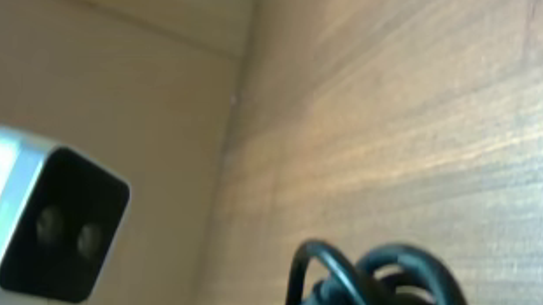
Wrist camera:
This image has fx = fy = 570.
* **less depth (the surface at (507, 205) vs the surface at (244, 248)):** The surface at (507, 205)
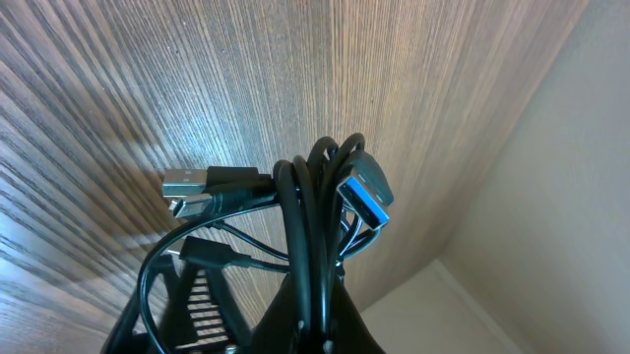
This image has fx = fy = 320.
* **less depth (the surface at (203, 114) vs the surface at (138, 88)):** The surface at (138, 88)
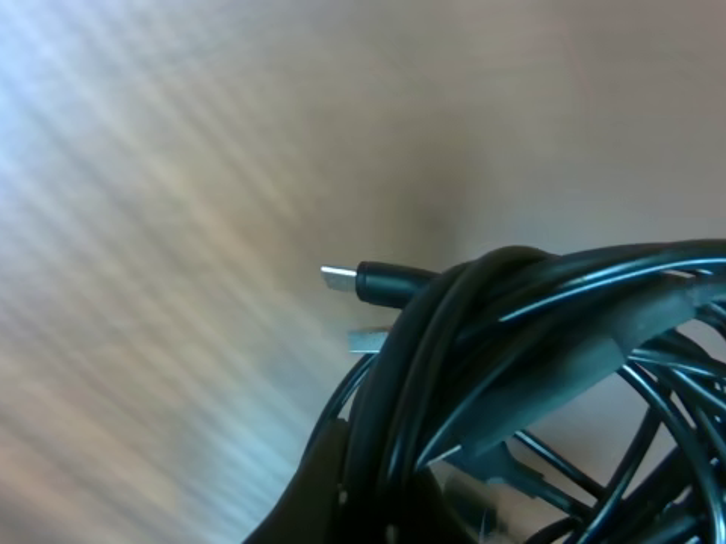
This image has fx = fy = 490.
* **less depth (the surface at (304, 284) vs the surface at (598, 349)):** The surface at (598, 349)
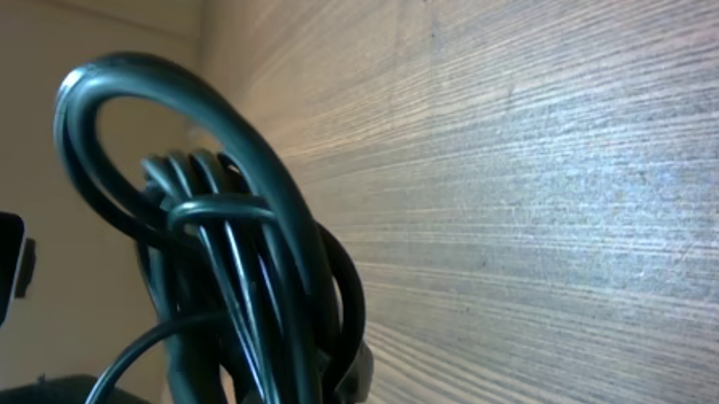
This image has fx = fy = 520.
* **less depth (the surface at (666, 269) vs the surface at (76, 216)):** The surface at (666, 269)
